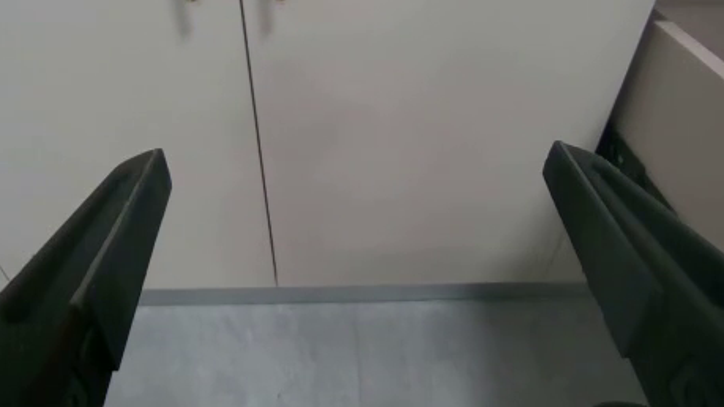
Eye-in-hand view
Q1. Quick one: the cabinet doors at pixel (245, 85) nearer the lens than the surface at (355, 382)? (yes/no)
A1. yes

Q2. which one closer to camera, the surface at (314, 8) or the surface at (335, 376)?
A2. the surface at (314, 8)

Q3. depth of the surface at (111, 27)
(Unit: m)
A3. 0.472 m

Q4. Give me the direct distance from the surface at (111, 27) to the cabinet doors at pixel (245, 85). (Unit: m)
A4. 0.140 m

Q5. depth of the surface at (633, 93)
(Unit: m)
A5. 0.575 m

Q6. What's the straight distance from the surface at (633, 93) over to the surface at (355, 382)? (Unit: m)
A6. 0.528 m

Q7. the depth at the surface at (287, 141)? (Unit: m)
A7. 0.581 m

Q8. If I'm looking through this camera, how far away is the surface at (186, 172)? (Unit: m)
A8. 0.597 m

